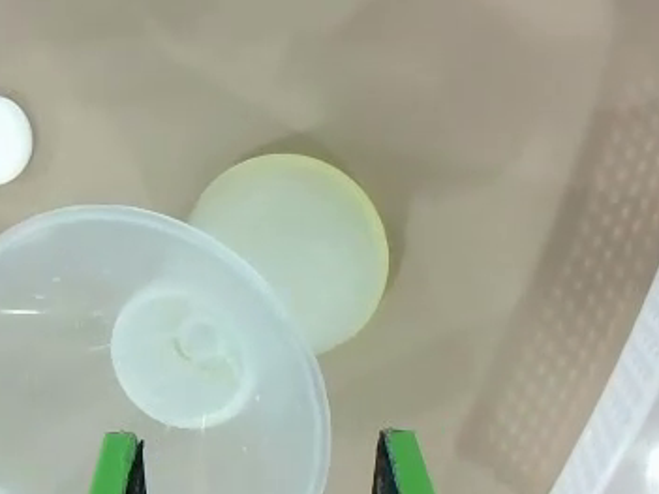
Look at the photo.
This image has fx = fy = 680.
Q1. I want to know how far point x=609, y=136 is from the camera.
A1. Around 32.3 cm.

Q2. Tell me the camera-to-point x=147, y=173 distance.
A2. Around 35.7 cm.

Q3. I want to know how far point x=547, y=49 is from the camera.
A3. Around 32.0 cm.

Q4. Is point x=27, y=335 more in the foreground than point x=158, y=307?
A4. Yes.

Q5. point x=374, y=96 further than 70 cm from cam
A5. No.

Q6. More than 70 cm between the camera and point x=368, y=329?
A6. No.

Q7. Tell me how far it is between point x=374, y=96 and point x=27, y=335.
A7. Around 22.2 cm.

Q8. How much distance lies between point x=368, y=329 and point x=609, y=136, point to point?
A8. Around 16.1 cm.

